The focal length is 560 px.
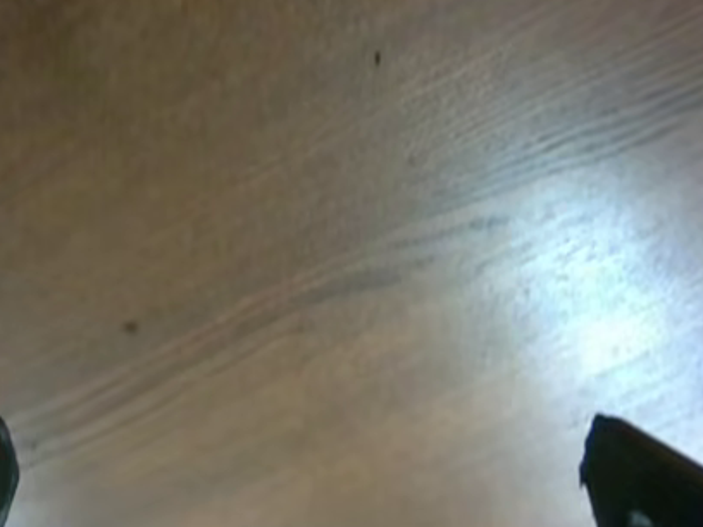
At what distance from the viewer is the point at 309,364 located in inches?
9.88

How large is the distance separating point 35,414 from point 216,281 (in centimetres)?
10.4

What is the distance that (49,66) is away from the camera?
178 mm

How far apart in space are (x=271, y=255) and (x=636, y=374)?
190 millimetres

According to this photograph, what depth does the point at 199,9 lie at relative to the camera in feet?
0.596

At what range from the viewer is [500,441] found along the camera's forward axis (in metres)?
0.293

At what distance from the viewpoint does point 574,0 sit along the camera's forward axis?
0.680 feet

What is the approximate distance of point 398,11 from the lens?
0.196 meters

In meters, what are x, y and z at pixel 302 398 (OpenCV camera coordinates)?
(-0.023, 0.062, 0.259)

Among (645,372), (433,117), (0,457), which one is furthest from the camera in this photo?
(645,372)

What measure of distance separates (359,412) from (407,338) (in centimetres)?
4.4

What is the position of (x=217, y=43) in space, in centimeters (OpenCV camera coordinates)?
(-4.6, -7.6, 18.7)

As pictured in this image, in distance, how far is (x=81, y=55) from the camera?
0.179 m

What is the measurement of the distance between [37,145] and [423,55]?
14.4 centimetres

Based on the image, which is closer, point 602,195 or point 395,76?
point 395,76

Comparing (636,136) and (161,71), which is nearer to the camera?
(161,71)

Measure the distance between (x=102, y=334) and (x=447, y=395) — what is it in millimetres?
160

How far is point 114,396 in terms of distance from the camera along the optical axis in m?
0.239

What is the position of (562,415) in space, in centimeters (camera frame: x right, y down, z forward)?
(10.3, 7.5, 29.3)

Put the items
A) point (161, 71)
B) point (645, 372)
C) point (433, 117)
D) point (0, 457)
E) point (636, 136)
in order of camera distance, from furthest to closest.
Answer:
1. point (645, 372)
2. point (636, 136)
3. point (433, 117)
4. point (161, 71)
5. point (0, 457)

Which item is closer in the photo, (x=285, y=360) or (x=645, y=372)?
(x=285, y=360)

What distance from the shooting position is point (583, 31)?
0.697ft

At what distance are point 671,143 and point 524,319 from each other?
93 millimetres
